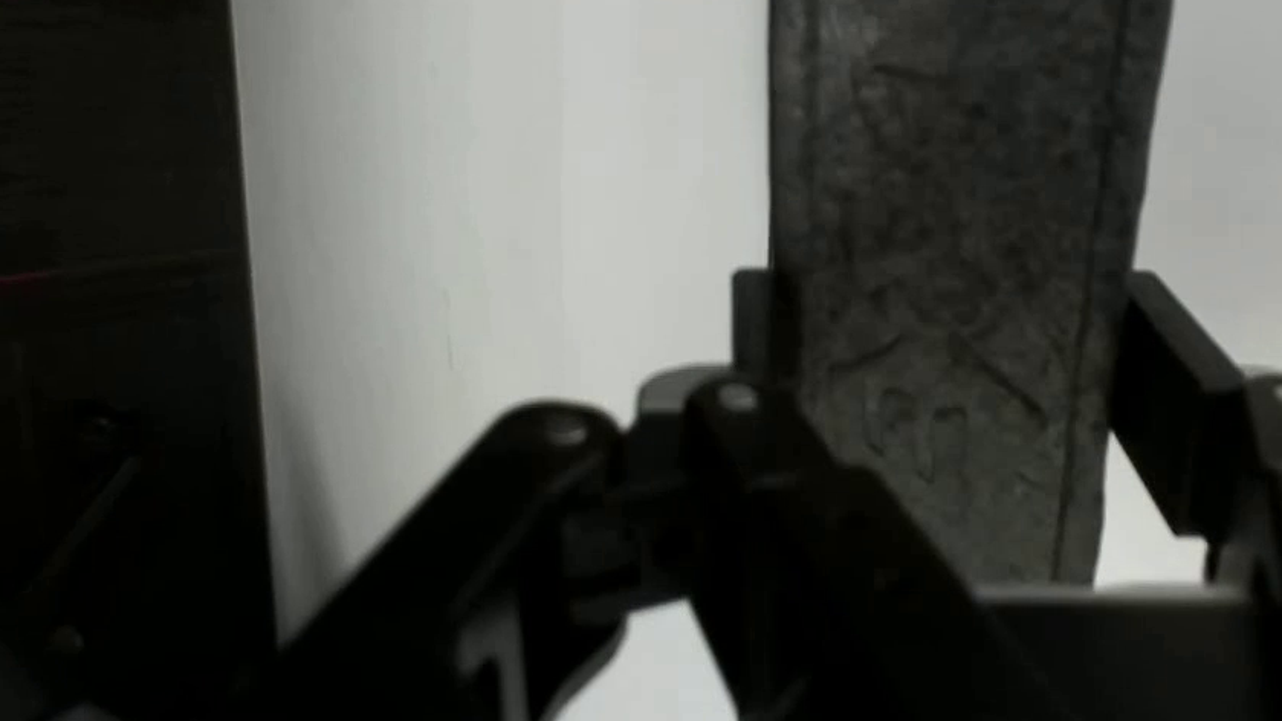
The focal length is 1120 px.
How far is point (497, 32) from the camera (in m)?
0.561
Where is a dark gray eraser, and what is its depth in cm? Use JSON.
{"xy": [972, 107], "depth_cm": 14.0}
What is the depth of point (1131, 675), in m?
0.087
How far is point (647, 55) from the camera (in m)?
0.438
